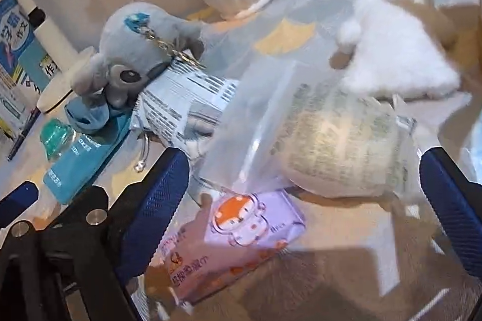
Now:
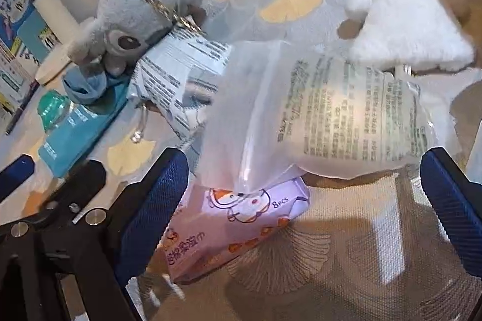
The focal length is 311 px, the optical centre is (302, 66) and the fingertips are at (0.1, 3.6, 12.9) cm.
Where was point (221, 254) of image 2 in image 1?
[223, 277]
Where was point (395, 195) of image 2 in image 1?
[388, 216]
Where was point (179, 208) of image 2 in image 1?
[182, 230]
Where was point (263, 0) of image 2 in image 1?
[258, 33]
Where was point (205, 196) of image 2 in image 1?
[207, 222]
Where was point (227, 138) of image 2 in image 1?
[227, 164]
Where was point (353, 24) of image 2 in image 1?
[343, 56]
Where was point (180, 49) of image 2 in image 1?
[180, 84]
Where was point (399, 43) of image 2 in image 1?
[386, 73]
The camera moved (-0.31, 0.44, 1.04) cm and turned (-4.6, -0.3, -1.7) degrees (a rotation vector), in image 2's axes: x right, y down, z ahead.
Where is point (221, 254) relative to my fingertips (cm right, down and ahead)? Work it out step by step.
In image 1: (223, 277)
Lens distortion: too large to triangulate
Estimated depth ≈ 12.8 cm
Right of the camera ≈ -4.0 cm
Down from the camera ≈ 9.3 cm
From the fingertips = (right, down, depth) − fingertips = (-4.0, 9.3, 12.8) − (0.1, 3.6, 12.9) = (-4.1, 5.7, -0.1) cm
Between the fingers? no
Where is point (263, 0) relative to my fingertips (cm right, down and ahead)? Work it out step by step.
In image 1: (258, 33)
Lens distortion: small
Corrected for the turn = (258, 33) rotated by (4.6, 0.3, 1.7) degrees = (261, 6)
Disparity in y = 6 − 0 = 6 px, too small to triangulate
Estimated depth ≈ 29.2 cm
Right of the camera = (x − centre x) × depth ÷ focal length = (263 − 302) × 29.2 ÷ 311 = -3.7 cm
Down from the camera = (y − centre y) × depth ÷ focal length = (0 − 66) × 29.2 ÷ 311 = -6.2 cm
From the fingertips = (right, down, depth) − fingertips = (-3.7, -6.2, 29.2) − (0.1, 3.6, 12.9) = (-3.8, -9.8, 16.3) cm
Between the fingers? no
